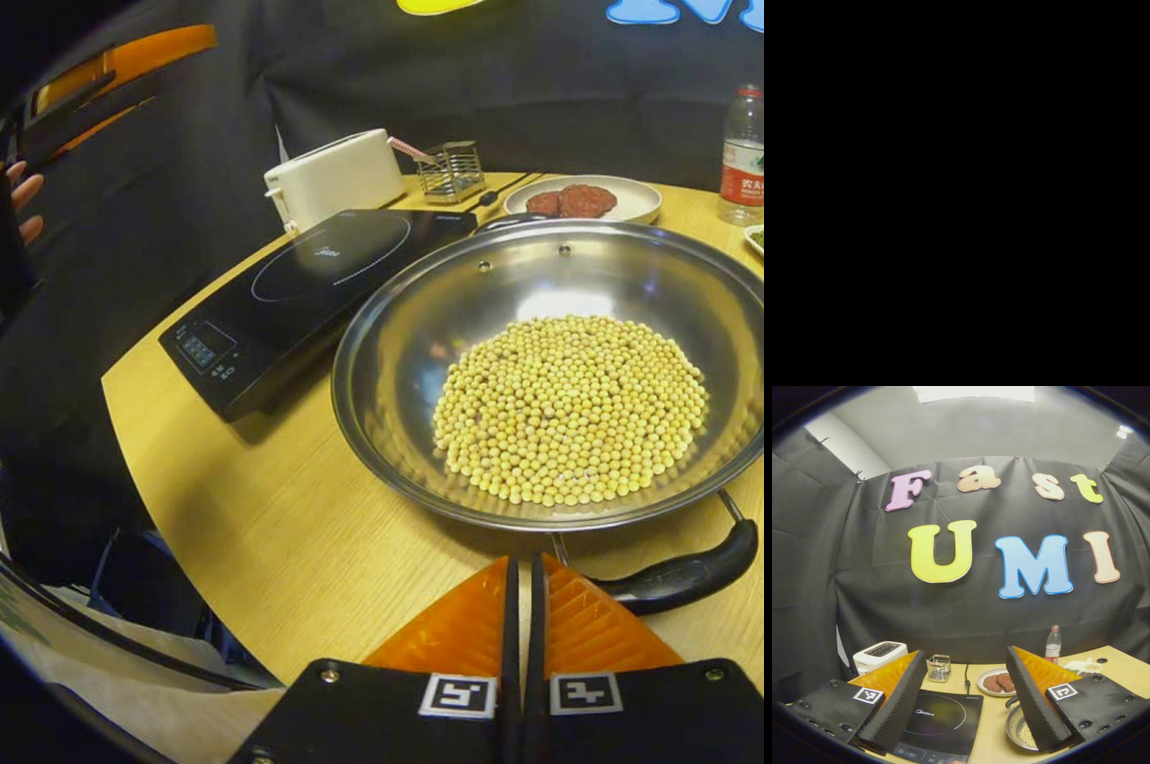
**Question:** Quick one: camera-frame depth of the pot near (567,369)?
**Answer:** 24.9cm

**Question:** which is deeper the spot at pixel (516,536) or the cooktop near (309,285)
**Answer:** the cooktop near (309,285)

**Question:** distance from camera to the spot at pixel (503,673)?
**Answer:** 7.0cm

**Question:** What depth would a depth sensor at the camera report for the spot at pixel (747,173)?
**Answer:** 28.0cm

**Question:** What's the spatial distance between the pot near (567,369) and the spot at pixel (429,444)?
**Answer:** 10.5cm

